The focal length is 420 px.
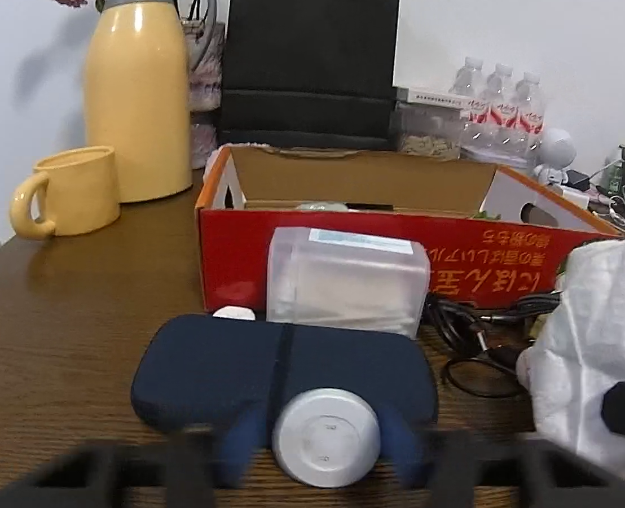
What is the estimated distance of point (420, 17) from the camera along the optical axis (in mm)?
642

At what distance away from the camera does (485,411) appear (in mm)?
193

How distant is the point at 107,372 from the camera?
207mm

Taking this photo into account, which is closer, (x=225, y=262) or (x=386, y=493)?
(x=386, y=493)

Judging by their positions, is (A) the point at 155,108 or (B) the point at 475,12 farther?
(B) the point at 475,12

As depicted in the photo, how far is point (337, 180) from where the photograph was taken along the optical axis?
462 mm

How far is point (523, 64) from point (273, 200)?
1.902 ft

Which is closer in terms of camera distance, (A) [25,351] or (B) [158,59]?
(A) [25,351]

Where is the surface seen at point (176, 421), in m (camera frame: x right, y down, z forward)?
(-0.058, 0.069, 0.160)

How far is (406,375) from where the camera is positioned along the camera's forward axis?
0.586 feet

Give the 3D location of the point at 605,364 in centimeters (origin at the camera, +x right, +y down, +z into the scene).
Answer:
(10.6, 3.6, 12.1)

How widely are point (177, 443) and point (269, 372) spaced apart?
0.278 ft

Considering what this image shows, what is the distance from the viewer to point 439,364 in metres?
0.228

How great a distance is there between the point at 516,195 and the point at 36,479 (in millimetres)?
478

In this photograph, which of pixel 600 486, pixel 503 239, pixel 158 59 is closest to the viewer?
pixel 600 486

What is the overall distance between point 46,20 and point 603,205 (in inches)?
45.23

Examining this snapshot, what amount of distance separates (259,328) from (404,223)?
0.108m

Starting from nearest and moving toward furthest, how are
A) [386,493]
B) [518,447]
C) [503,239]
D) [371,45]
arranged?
[518,447] < [386,493] < [503,239] < [371,45]

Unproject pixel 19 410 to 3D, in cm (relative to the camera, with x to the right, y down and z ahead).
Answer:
(-15.8, 7.7, 17.2)

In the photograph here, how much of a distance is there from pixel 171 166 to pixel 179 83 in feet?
0.343

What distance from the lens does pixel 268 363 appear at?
0.178 metres

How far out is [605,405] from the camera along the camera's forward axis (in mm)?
116

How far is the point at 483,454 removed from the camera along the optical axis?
0.087 meters
